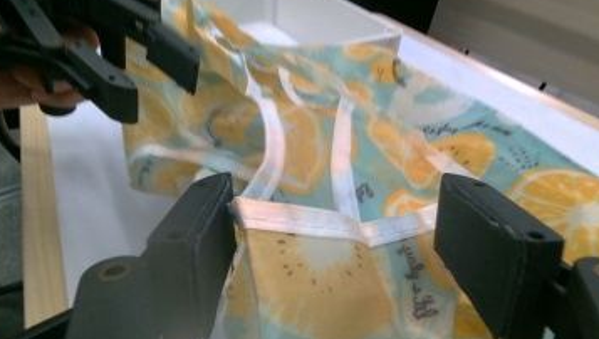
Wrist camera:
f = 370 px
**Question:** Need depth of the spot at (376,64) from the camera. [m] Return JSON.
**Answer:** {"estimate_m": 0.246}

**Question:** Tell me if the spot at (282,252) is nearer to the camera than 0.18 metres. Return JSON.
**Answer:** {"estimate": true}

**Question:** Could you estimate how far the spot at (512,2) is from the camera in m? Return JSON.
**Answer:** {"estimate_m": 1.363}

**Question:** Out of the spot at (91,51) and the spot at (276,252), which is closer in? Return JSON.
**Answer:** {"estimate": "spot at (276,252)"}

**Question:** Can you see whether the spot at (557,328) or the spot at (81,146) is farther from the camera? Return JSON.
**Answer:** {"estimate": "spot at (81,146)"}

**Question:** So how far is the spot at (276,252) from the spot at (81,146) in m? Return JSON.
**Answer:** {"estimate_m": 0.317}

